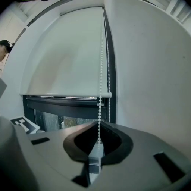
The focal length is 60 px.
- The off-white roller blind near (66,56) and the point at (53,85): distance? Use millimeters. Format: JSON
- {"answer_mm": 152}
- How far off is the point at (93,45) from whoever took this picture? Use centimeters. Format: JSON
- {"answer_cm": 22.0}
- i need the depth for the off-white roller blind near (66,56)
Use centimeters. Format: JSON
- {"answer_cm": 22.8}
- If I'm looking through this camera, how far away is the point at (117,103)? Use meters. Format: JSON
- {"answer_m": 0.214}
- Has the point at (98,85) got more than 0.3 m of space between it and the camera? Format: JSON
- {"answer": false}
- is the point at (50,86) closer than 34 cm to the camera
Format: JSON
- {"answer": true}
